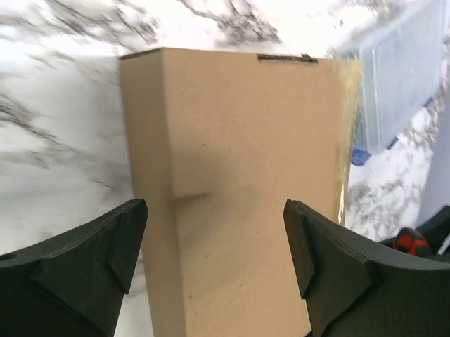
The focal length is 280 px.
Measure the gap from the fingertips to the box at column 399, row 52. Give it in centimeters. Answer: ~30.4 centimeters
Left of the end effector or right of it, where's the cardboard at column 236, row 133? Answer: Right
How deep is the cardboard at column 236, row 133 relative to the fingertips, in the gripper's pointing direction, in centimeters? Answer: ~4.0 centimeters
